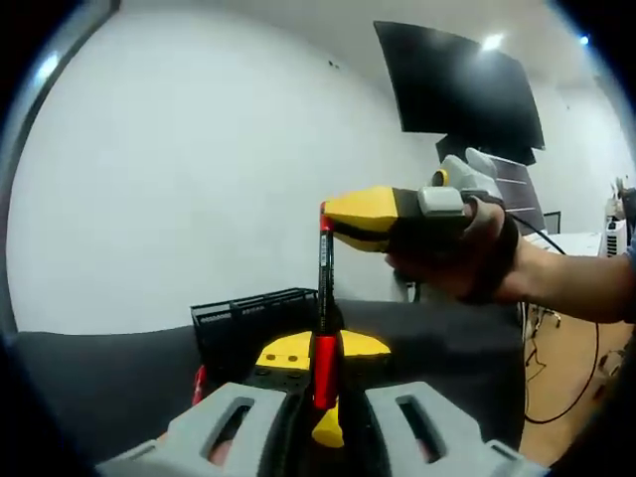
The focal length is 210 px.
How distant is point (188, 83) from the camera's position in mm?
526

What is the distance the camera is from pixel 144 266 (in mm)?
424

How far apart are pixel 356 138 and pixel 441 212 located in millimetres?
1237

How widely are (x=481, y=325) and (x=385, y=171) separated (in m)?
1.291

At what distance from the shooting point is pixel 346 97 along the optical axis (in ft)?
3.993

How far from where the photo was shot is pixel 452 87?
14.47 inches

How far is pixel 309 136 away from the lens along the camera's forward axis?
926 mm

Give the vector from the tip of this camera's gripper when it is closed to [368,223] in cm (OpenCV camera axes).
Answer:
(3.3, -6.1, 1.3)

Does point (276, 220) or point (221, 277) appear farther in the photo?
point (276, 220)

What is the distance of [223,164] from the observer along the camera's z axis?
2.070ft

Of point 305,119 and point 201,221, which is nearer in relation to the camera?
point 201,221

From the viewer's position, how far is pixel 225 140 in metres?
0.640

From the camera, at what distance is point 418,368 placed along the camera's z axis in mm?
212

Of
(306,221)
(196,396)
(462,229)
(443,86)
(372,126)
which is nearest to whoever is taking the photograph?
(462,229)

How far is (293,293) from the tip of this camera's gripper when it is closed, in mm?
265

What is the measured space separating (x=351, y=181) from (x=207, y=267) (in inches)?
32.48

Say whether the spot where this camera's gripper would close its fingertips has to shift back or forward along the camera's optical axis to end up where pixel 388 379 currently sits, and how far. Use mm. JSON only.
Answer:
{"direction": "back", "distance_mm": 63}

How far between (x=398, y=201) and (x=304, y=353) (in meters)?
0.109

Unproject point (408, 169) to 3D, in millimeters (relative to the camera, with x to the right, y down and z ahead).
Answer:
(776, -624, 1719)

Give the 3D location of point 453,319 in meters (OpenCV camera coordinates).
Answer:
(0.252, 0.156, 0.328)

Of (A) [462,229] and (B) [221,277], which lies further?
(B) [221,277]

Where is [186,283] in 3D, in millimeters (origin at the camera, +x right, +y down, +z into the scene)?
(-395, 130, 508)

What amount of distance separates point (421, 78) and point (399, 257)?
49.1cm

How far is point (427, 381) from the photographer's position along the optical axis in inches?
7.07

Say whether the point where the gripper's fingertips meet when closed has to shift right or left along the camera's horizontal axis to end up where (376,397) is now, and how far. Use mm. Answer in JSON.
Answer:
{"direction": "right", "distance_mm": 19}

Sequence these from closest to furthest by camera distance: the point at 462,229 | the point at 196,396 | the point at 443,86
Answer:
1. the point at 462,229
2. the point at 196,396
3. the point at 443,86

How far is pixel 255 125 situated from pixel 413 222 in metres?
0.818
